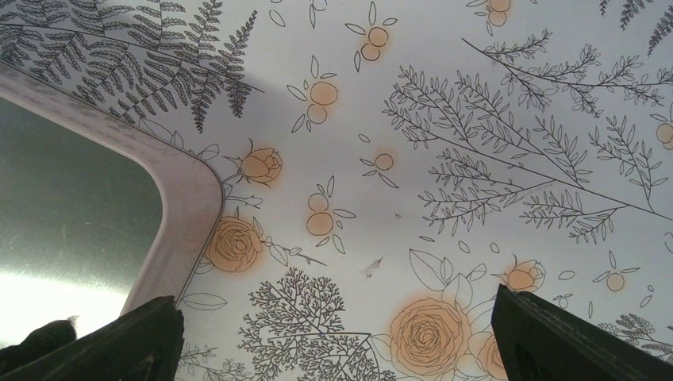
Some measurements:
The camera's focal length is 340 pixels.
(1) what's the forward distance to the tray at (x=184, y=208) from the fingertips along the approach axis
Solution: Around 2.8 cm
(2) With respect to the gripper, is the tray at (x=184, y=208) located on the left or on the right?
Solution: Left
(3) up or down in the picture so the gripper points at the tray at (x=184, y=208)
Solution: Up
